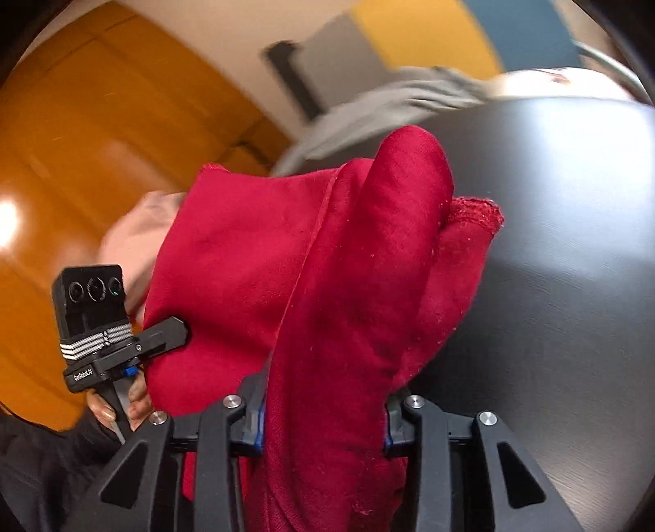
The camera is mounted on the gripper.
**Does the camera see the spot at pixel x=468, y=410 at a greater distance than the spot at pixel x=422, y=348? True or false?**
True.

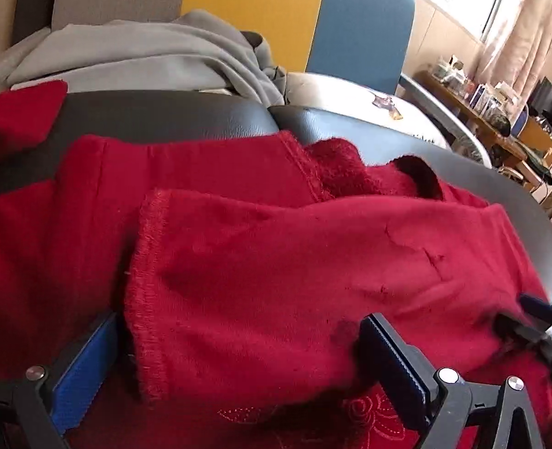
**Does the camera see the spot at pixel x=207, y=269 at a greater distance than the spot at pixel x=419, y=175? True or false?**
False.

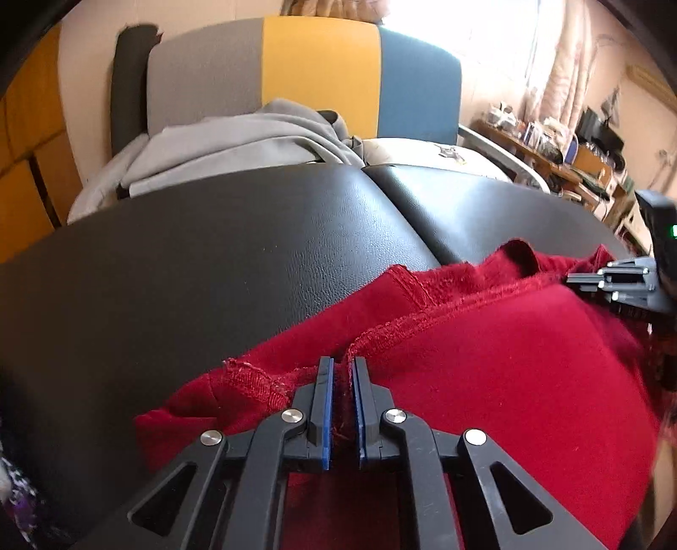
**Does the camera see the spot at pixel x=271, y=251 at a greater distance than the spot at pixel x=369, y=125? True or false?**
False.

